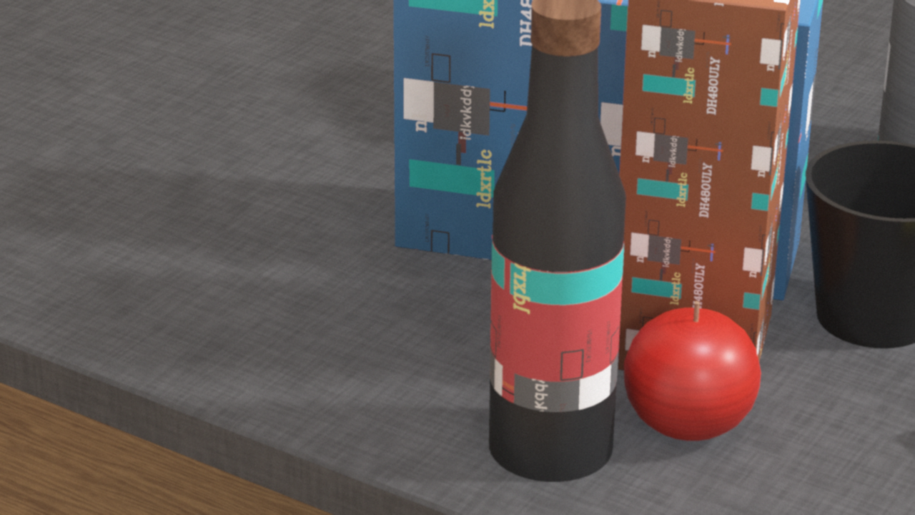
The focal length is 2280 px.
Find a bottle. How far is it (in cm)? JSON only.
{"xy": [557, 263], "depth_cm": 101.1}
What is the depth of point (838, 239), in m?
1.144
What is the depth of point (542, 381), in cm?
104.4
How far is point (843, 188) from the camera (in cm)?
119.7
